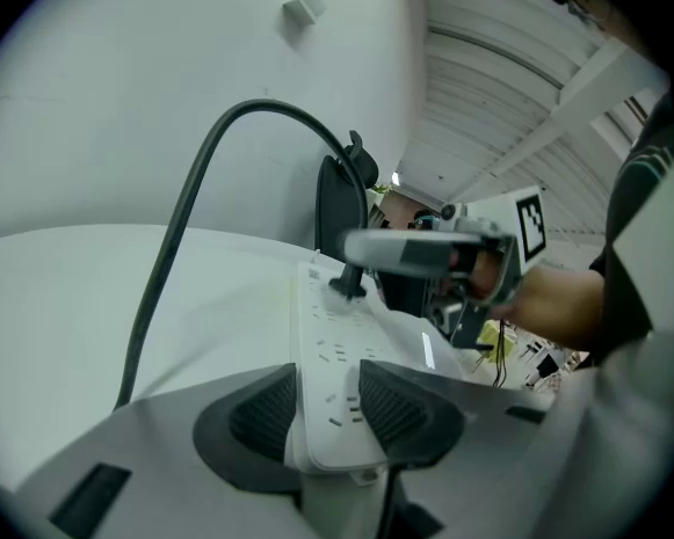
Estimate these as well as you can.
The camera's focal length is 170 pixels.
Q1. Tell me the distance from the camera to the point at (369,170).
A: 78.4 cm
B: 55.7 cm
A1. A: 78.4 cm

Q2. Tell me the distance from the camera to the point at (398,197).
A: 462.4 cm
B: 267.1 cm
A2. A: 462.4 cm

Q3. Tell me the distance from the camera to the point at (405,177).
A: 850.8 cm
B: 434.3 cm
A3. B: 434.3 cm

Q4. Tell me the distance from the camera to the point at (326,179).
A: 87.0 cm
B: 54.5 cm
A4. B: 54.5 cm

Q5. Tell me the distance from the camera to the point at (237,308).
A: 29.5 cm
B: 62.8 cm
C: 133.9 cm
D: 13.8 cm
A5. D: 13.8 cm

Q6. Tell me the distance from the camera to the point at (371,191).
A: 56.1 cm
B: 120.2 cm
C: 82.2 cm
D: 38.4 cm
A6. B: 120.2 cm

